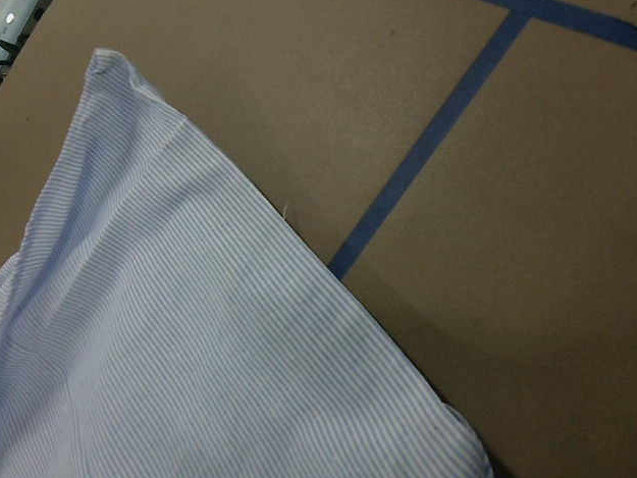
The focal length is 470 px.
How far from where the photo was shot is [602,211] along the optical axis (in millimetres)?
167

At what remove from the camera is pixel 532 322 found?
170 millimetres

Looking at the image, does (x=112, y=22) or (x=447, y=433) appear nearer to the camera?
(x=447, y=433)

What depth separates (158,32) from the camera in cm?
33.3

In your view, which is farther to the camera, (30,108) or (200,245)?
(30,108)

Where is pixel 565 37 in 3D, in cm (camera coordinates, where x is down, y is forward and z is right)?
(-8.2, 19.0, 10.0)

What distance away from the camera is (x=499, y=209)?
0.185 meters

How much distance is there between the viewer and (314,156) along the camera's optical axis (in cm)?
23.7

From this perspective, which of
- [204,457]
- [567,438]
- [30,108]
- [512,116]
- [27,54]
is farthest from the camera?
[27,54]

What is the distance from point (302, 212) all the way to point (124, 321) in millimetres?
120

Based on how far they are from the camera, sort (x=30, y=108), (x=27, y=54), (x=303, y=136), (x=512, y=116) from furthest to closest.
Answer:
(x=27, y=54) > (x=30, y=108) > (x=303, y=136) > (x=512, y=116)

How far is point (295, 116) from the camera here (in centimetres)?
25.0

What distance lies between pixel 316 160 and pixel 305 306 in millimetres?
75

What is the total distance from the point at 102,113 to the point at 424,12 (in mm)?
199

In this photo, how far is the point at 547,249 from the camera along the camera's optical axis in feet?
0.568

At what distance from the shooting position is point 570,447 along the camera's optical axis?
0.507 ft

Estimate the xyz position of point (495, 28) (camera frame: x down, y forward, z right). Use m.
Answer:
(-0.093, 0.206, 0.078)

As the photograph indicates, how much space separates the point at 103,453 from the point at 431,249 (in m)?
0.196

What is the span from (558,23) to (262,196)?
0.488 feet

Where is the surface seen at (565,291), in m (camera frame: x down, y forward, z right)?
(0.019, 0.167, 0.088)

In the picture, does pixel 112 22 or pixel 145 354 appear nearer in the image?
pixel 145 354

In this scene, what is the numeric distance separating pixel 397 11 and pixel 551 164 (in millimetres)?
113

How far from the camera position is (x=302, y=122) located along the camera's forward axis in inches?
9.71
